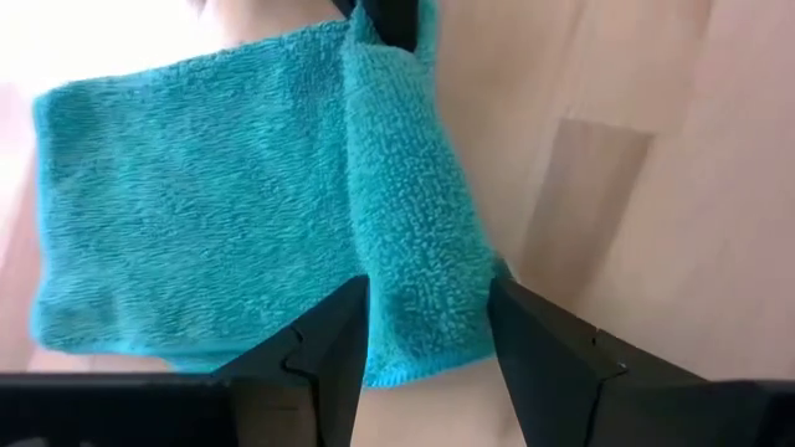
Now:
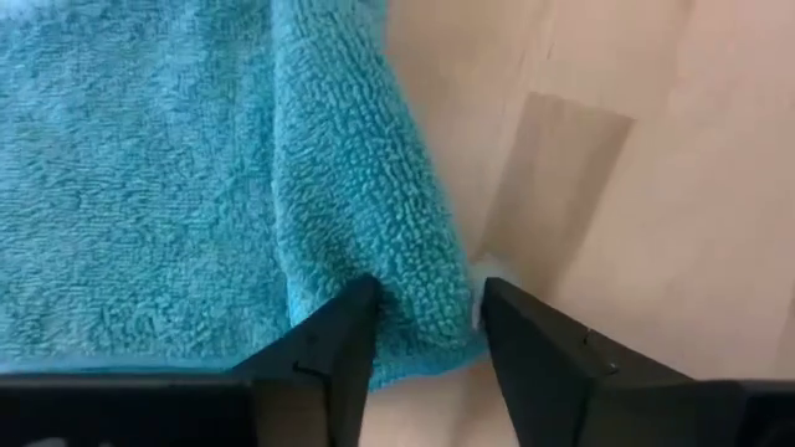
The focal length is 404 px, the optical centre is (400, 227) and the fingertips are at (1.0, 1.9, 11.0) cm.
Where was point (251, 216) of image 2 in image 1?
[333, 230]
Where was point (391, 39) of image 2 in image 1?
[442, 82]
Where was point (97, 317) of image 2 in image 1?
[218, 311]
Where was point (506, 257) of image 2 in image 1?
[541, 264]
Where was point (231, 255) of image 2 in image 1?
[317, 261]
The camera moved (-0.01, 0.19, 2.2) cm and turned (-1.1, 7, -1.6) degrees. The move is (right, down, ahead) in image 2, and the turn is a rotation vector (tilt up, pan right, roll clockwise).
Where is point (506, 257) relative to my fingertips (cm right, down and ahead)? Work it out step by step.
Match in image 1: (541, 264)
Lens distortion: small
Without the rotation = (541, 264) rotated by (1.1, -7, 1.6) degrees = (487, 258)
Shift in x = 487 - 506 = -19 px
Pixels from centre = 487 - 400 = 87 px
Depth = (focal length × move right - pixels from centre × move ahead) / shift = (404 × (-0.01) - 87 × 2.2) / (-19) = (-4.04 - 191.4) / (-19) = -195.44 / (-19) = 10.3 cm
Right of the camera = (x - centre x) × depth / focal length = (506 - 400) × 10.3 / 404 = 2.7 cm
Down from the camera = (y - centre y) × depth / focal length = (257 - 227) × 10.3 / 404 = 0.8 cm
Offset = (right, down, depth) - fingertips = (2.7, 0.8, 10.3) - (1.0, 1.9, 11.0) = (1.7, -1.1, -0.7) cm
If I closed now, would that point be between the fingertips? maybe
